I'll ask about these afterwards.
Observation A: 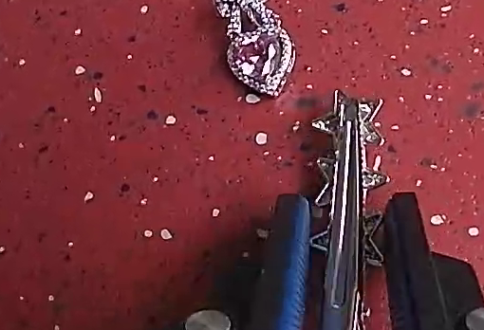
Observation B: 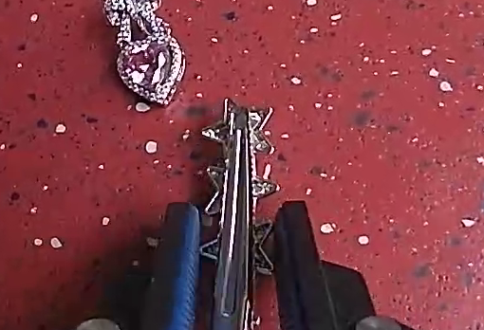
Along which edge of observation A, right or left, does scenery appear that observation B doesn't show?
left
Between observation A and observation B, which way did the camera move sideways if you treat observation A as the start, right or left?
right
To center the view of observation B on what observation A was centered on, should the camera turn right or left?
left
